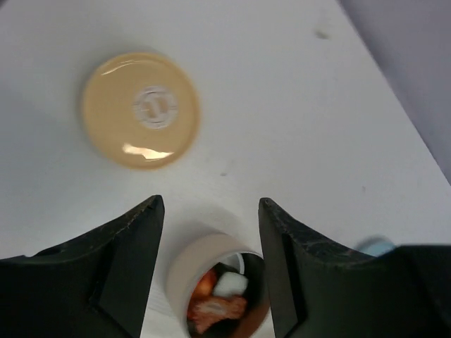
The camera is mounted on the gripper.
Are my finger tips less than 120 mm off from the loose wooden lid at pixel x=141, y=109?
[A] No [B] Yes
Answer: [A]
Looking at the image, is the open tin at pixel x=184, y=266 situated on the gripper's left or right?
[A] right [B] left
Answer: [B]
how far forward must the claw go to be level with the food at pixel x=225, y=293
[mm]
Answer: 11 mm.
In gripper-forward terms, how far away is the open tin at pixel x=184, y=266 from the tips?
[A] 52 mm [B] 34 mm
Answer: [B]
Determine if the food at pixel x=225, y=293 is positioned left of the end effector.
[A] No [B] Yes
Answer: [A]
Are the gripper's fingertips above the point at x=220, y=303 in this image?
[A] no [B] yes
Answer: [B]
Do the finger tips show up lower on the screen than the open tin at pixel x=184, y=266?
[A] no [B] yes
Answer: [A]
